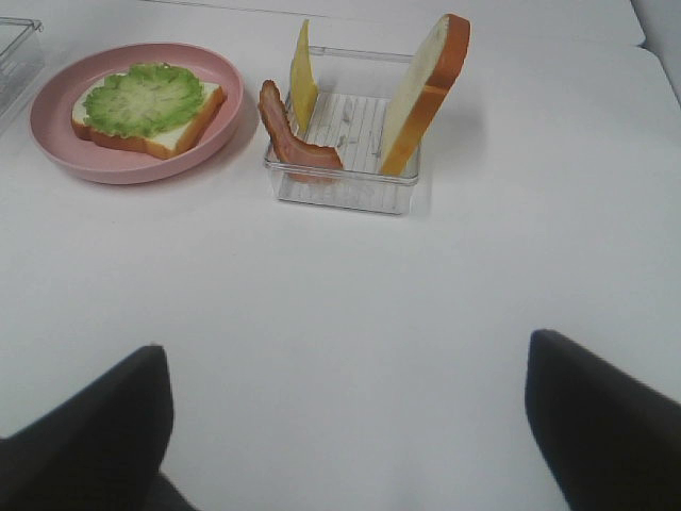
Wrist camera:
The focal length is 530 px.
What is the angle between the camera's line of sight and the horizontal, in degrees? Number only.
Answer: 52
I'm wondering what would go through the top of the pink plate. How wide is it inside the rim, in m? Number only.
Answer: 0.20
